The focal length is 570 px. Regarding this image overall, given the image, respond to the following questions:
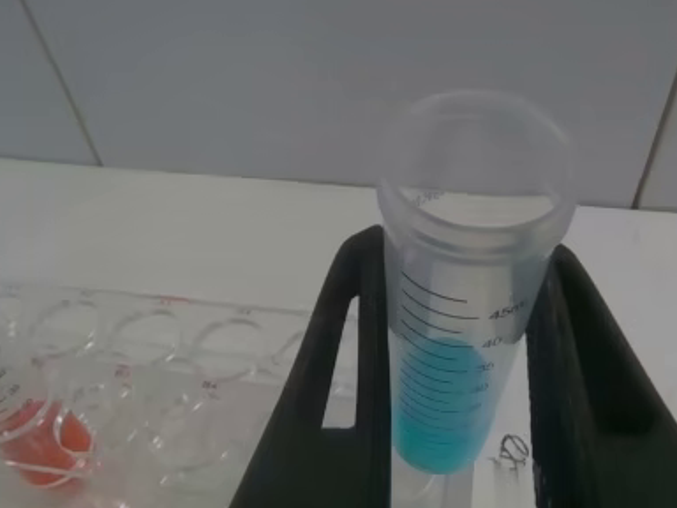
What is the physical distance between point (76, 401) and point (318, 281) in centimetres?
15.7

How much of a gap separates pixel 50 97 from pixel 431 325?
1.364ft

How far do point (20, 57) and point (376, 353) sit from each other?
423 millimetres

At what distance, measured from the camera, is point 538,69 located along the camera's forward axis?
328 millimetres

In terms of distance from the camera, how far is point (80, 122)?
1.472 ft

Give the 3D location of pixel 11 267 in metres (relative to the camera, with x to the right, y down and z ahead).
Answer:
(-0.214, 0.009, 0.404)

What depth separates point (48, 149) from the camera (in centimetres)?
47.3

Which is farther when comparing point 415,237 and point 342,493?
point 415,237

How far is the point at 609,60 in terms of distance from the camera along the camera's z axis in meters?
0.314

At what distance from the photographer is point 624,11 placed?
0.965 feet

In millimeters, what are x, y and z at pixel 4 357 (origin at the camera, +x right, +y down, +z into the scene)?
(-113, 35, 208)

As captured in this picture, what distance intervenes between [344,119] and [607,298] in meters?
0.203

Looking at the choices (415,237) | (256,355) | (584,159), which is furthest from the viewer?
(584,159)

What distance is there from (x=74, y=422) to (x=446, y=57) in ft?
0.885

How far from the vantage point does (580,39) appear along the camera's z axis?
0.311m

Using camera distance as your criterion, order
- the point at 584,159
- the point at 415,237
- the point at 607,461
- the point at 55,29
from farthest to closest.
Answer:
1. the point at 55,29
2. the point at 584,159
3. the point at 415,237
4. the point at 607,461

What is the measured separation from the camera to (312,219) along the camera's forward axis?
0.401 metres

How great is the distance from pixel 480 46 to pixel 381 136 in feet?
0.294

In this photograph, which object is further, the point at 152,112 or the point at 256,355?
the point at 152,112

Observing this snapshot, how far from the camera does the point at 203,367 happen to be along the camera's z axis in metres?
0.276

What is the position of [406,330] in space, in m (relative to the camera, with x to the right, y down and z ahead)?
(0.014, 0.016, 0.118)

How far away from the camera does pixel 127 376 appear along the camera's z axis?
0.250m

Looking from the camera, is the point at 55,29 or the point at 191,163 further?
the point at 191,163
